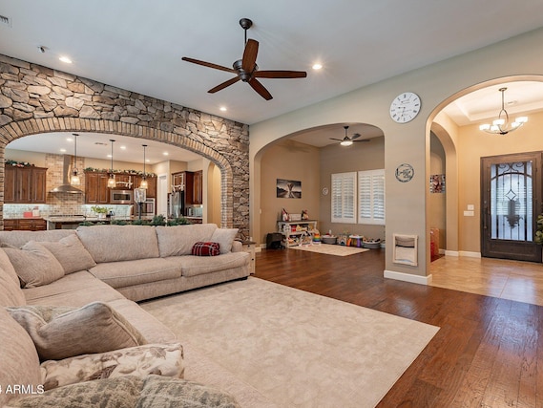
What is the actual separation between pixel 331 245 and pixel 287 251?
5.84ft

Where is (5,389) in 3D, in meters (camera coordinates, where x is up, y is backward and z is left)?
(-0.37, -0.57, 0.53)

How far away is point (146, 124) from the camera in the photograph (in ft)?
17.5

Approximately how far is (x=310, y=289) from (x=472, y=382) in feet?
7.30

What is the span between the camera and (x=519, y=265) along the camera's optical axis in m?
5.17

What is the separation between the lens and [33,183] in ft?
28.2

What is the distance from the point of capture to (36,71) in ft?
13.9

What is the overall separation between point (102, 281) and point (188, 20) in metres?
3.04

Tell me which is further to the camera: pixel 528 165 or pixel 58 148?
pixel 58 148

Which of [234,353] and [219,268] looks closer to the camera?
[234,353]

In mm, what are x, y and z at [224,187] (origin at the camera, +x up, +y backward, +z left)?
(388, -6590, 1107)

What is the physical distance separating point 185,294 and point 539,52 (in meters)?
5.27

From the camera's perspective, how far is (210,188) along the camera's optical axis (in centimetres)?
824

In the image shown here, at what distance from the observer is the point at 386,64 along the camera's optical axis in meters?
3.99

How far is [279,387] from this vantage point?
1829mm

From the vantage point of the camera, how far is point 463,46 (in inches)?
138

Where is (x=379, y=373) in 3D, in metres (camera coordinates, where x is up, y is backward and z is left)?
(-1.22, -1.95, -0.78)

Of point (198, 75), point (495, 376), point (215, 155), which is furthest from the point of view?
point (215, 155)

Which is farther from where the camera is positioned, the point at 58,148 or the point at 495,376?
the point at 58,148

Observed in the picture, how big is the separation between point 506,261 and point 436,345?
15.5 ft

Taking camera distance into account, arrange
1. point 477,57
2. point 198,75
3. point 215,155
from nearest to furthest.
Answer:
point 477,57 → point 198,75 → point 215,155

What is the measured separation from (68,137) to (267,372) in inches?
316

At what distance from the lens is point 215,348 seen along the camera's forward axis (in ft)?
7.65
